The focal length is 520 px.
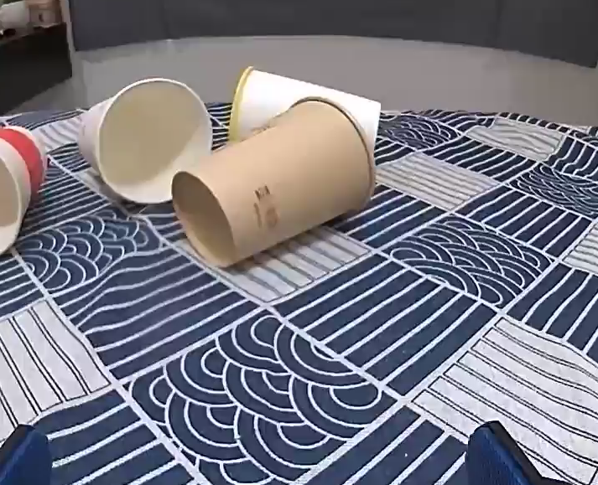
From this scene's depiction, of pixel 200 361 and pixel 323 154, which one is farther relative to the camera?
pixel 323 154

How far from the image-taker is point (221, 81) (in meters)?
1.06

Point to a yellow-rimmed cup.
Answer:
(267,103)

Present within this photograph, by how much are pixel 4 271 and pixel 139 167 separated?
0.10m

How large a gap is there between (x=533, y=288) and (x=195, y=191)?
17.1 centimetres

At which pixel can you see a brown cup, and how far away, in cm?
(279, 179), 23.5 cm

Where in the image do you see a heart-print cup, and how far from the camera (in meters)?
(147, 137), 0.293 meters

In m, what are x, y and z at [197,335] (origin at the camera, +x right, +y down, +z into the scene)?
(-0.041, 0.038, 0.206)

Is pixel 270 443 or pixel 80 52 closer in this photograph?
pixel 270 443

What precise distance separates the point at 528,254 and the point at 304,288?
0.430 feet

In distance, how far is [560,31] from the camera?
92.8 cm

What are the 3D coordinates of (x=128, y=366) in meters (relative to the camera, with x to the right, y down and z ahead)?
(-0.066, 0.048, 0.189)

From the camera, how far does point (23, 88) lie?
2.965 ft

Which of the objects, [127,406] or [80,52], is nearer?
[127,406]

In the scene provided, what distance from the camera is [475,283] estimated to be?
0.24 meters

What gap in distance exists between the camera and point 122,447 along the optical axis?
0.504 ft

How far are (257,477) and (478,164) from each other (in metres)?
0.31

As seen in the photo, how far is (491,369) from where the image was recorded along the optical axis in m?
0.19

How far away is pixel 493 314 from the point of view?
22.1 centimetres

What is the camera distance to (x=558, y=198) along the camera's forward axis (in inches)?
13.29
